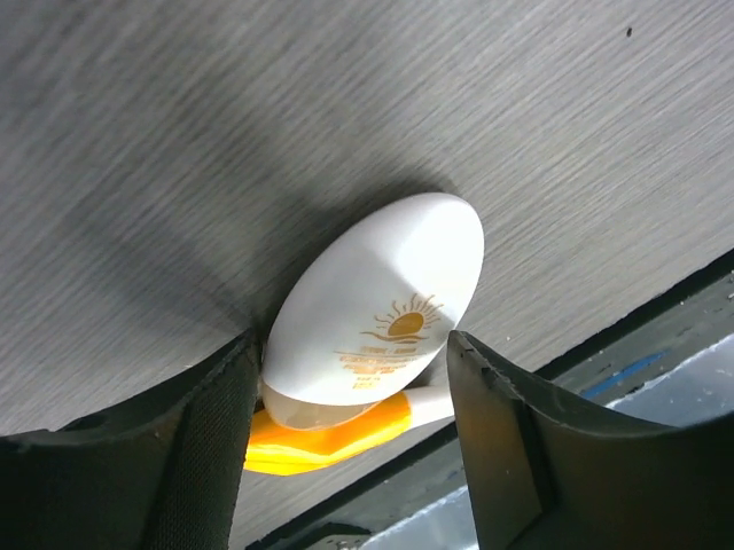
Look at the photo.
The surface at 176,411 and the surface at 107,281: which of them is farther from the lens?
The surface at 107,281
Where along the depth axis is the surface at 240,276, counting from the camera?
Around 5 inches
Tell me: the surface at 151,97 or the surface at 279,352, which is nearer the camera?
The surface at 151,97
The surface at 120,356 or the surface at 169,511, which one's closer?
The surface at 169,511
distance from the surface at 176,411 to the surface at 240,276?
Around 2 inches
